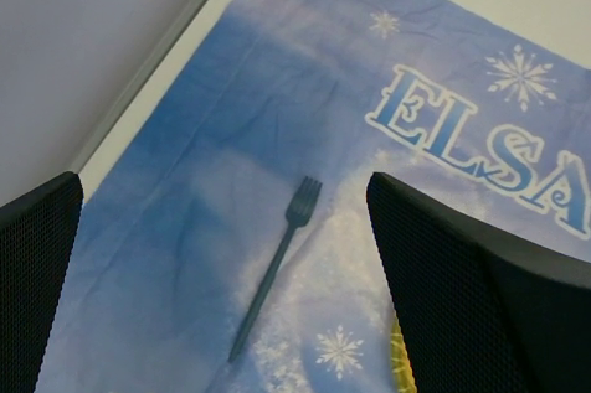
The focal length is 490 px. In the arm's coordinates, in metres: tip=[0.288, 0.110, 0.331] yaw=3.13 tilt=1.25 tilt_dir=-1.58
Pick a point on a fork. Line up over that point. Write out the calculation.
Fork: at (303, 201)
Where the gripper would land: (231, 272)
Offset right in the image ≈ 0.068 m
Offset up in the image ≈ 0.064 m
Image right, in the arm's axes = (cos(yaw), sin(yaw)) = (cos(3.13), sin(3.13)) = (-1.000, 0.012)
Image up, in the arm's axes = (-sin(yaw), cos(yaw)) = (-0.012, -1.000)
Move = offset right × image right + offset up × image up = 0.068 × (-1.000, 0.012) + 0.064 × (-0.012, -1.000) = (-0.069, -0.063) m
New position = tip + move = (0.288, 0.110) + (-0.069, -0.063) = (0.219, 0.047) m
Distance to move = √((-0.069)² + (-0.063)²) = 0.093 m
Lined up before the move (within 0.02 m)? 0.093 ≥ 0.02, so no
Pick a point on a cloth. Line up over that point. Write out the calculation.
Cloth: at (337, 73)
Where the gripper would land: (231, 272)
Offset right in the image ≈ 0.112 m
Offset up in the image ≈ 0.197 m
Image right, in the arm's axes = (cos(yaw), sin(yaw)) = (cos(3.13), sin(3.13)) = (-1.000, 0.012)
Image up, in the arm's axes = (-sin(yaw), cos(yaw)) = (-0.012, -1.000)
Move = offset right × image right + offset up × image up = 0.112 × (-1.000, 0.012) + 0.197 × (-0.012, -1.000) = (-0.114, -0.196) m
New position = tip + move = (0.288, 0.110) + (-0.114, -0.196) = (0.174, -0.086) m
Distance to move = √((-0.114)² + (-0.196)²) = 0.227 m
Lined up before the move (within 0.02 m)? 0.227 ≥ 0.02, so no
